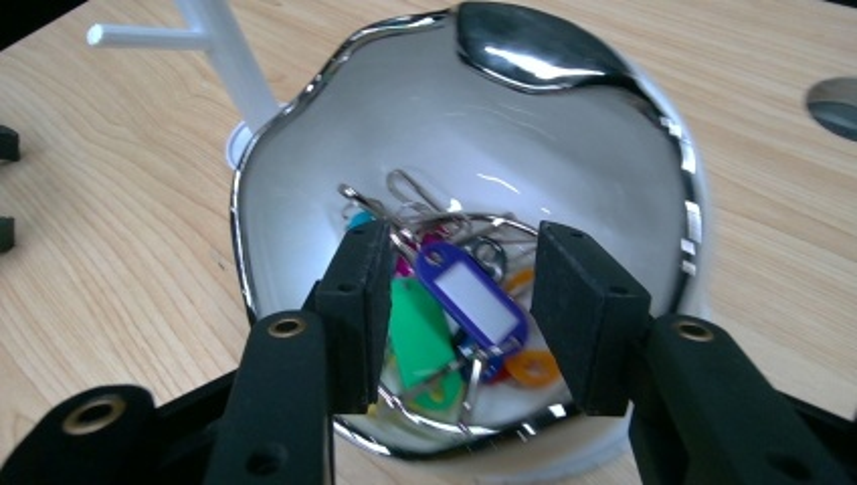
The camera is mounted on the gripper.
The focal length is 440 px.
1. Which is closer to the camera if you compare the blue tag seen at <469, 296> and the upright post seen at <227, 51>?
Looks like the blue tag.
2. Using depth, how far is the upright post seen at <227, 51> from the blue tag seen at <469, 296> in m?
~0.150 m
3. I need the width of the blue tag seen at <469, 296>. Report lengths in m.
Roughly 0.018 m.
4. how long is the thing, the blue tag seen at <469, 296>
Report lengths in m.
My estimate is 0.046 m.
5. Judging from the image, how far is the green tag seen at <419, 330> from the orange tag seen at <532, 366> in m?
It's about 0.040 m.
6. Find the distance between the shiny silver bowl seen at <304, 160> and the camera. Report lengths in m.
Roughly 0.156 m.
